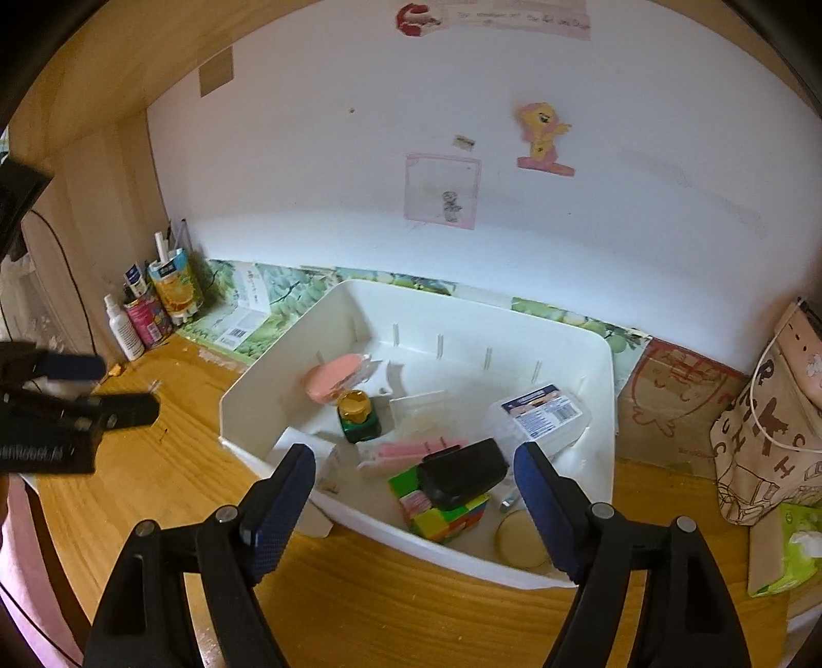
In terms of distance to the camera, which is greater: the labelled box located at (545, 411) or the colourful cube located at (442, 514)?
labelled box
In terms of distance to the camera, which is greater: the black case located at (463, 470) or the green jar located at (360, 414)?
green jar
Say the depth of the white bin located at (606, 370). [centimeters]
25.9
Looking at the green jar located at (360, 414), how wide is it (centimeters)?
3.7
